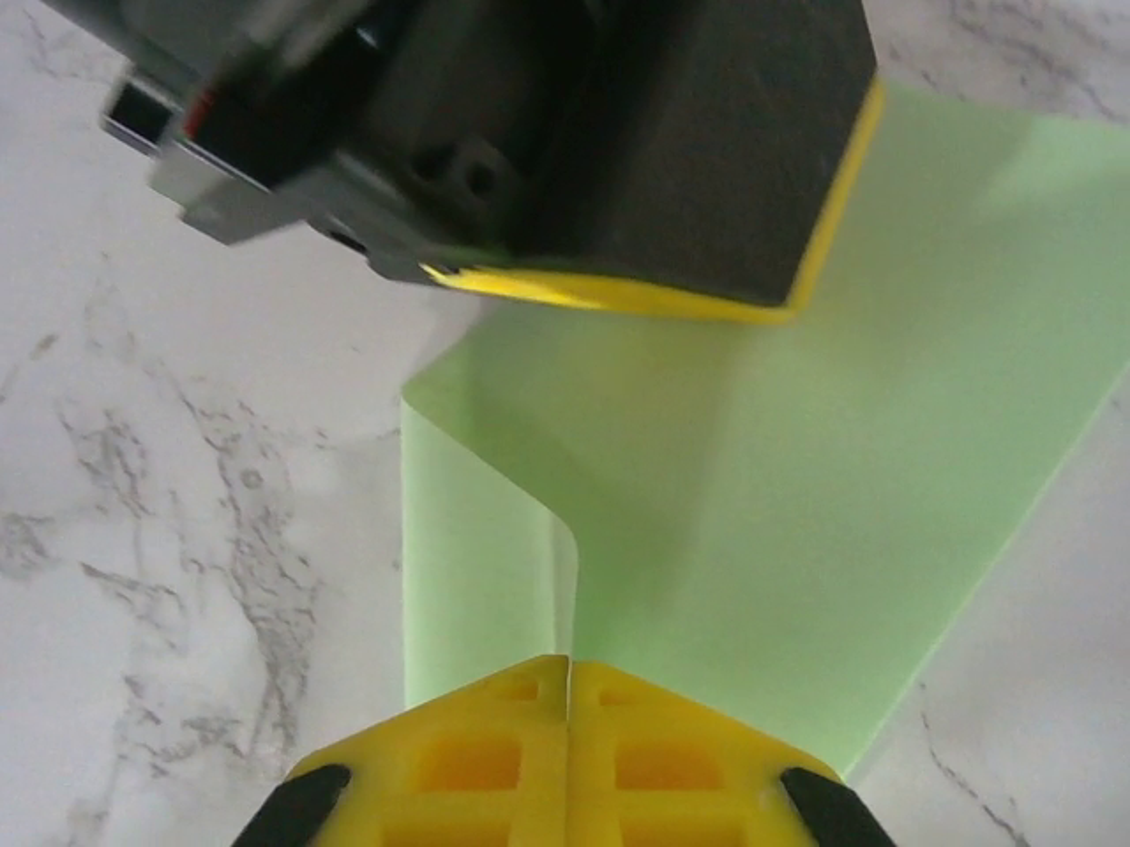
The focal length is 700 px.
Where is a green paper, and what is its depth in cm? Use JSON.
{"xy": [786, 502], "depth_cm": 11.4}
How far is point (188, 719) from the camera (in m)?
0.127
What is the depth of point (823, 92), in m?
0.085
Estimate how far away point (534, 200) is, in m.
0.072
